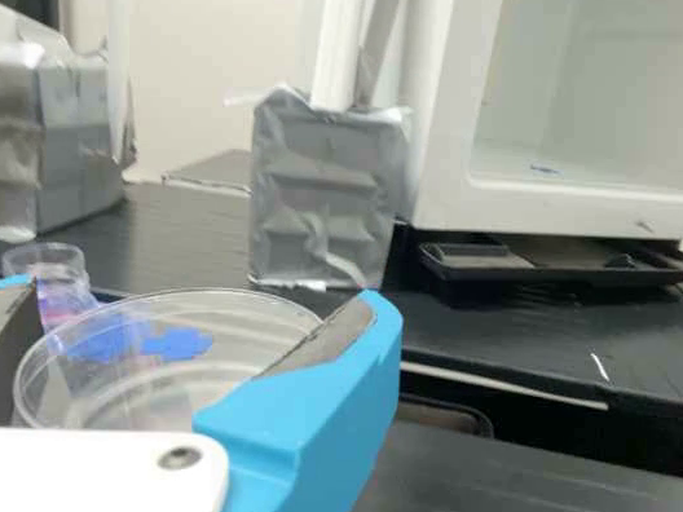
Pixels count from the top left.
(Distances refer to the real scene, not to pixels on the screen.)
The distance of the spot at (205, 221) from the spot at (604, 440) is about 34.0 cm.
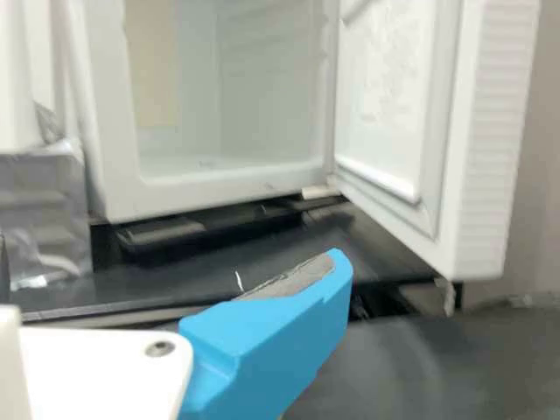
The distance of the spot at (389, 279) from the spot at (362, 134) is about 16.7 cm.
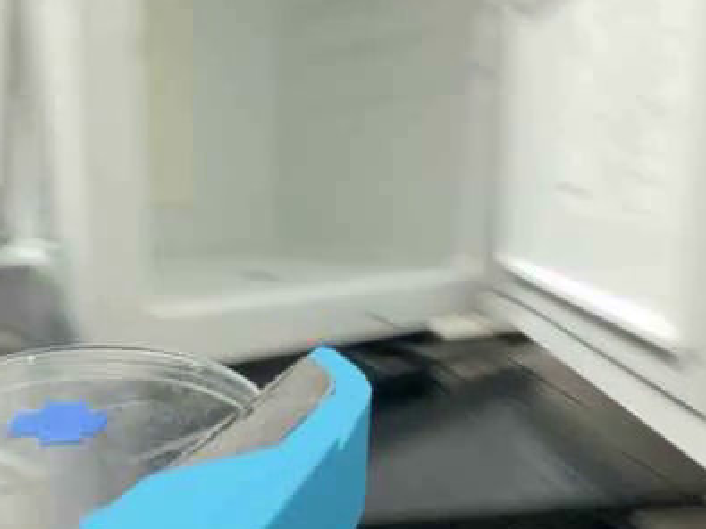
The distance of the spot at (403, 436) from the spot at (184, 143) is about 41.1 cm.
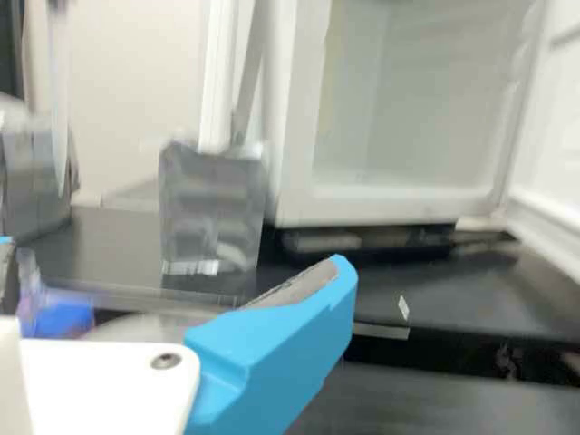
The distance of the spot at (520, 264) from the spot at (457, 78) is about 27.0 cm.
